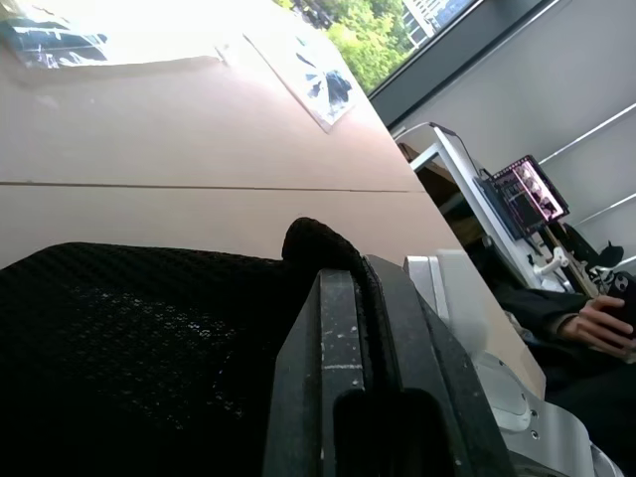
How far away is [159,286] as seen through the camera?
124 mm

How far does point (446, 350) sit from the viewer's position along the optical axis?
0.219ft

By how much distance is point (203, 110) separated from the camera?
338 millimetres

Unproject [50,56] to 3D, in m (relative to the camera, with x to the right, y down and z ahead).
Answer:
(-0.168, -0.118, 0.242)

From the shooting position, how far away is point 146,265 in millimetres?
132

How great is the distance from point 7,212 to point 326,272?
0.17m

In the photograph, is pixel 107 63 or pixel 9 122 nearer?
pixel 9 122

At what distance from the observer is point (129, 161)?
250 millimetres

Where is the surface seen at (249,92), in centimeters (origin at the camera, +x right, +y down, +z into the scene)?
(-7.4, -16.2, 41.9)

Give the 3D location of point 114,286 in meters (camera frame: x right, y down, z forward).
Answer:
(-0.067, 0.014, 0.129)

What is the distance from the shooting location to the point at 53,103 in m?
0.23

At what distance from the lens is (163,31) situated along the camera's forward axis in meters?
0.34

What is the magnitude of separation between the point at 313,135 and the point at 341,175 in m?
0.06

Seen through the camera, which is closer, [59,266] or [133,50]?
[59,266]

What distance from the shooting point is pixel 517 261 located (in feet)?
4.03

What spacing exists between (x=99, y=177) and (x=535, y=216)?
1409 mm

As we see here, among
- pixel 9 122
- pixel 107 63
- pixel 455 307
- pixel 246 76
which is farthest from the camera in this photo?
pixel 246 76

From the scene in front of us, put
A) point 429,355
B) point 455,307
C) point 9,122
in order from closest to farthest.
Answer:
1. point 429,355
2. point 455,307
3. point 9,122

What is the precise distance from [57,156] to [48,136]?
13 millimetres

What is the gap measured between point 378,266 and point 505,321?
0.74 m

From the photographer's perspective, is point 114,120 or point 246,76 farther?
point 246,76

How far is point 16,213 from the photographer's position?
0.586 ft

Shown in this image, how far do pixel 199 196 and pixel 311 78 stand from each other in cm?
34.7
